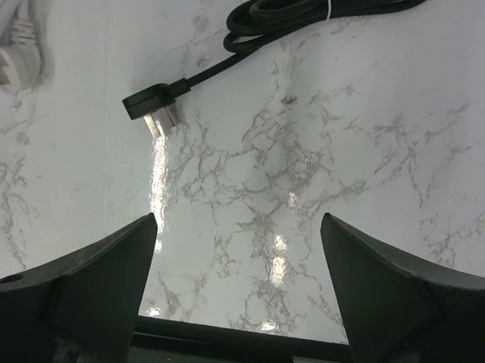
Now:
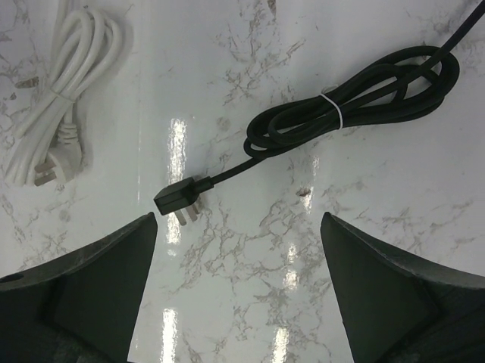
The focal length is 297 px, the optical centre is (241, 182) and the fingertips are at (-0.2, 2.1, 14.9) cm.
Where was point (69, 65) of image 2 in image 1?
out of view
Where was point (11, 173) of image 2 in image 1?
out of view
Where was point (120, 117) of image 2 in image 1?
[85, 17]
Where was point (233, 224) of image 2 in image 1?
[213, 139]
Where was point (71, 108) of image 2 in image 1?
[26, 2]
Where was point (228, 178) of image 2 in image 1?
[207, 79]
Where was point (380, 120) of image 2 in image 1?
[370, 6]
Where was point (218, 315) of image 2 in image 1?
[197, 249]
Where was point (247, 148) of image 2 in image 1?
[228, 44]
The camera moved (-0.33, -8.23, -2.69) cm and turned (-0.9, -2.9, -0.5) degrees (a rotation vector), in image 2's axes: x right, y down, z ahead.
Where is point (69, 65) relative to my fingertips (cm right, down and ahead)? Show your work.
Match in image 1: out of view, so can't triangulate
Estimated depth ≈ 25.1 cm
Right of the camera ≈ -14.7 cm
Down from the camera ≈ -10.0 cm
From the fingertips = (right, down, depth) - fingertips = (-14.7, -10.0, 25.1) - (-0.2, 2.1, 14.9) = (-14.5, -12.1, 10.2) cm
Between the fingers? no
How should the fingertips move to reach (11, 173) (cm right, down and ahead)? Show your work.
Match in image 1: out of view, so can't triangulate
Estimated depth ≈ 25.8 cm
Right of the camera ≈ -20.2 cm
Down from the camera ≈ -0.8 cm
From the fingertips = (right, down, depth) - fingertips = (-20.2, -0.8, 25.8) - (-0.2, 2.1, 14.9) = (-20.0, -2.9, 10.9) cm
Between the fingers? no
